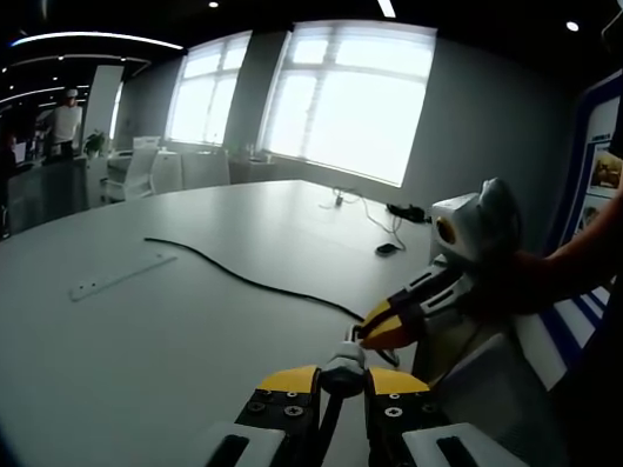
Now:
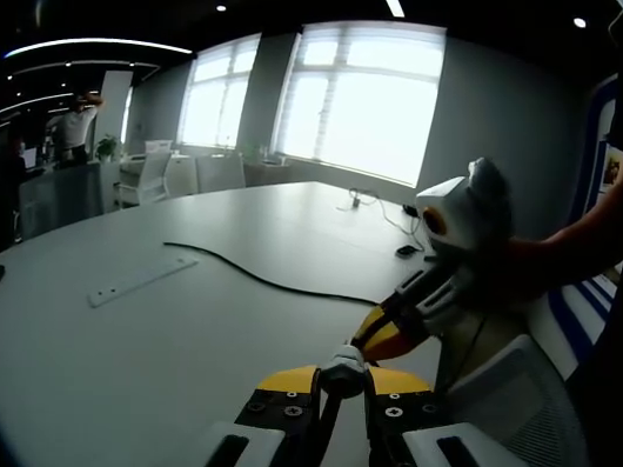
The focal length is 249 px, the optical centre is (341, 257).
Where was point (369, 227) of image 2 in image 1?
[351, 225]
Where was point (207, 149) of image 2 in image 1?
[194, 146]
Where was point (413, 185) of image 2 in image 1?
[398, 184]
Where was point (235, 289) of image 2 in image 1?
[215, 286]
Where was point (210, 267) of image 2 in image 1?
[190, 263]
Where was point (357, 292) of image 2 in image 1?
[337, 291]
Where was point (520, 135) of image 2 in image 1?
[507, 137]
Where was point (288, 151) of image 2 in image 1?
[274, 148]
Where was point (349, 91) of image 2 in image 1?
[337, 89]
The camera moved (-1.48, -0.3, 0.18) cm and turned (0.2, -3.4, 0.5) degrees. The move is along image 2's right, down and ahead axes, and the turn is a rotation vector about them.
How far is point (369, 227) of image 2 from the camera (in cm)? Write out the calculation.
Same point in image 1: (351, 225)
Lens distortion: small
Corrected for the turn = (351, 225) rotated by (-0.2, 3.4, -0.5) degrees = (366, 226)
Parallax in x = 366 - 369 = -3 px, too small to triangulate
Depth: about 113.9 cm
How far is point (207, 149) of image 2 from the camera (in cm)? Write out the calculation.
Same point in image 1: (194, 146)
Lens distortion: too large to triangulate
Depth: about 335.4 cm
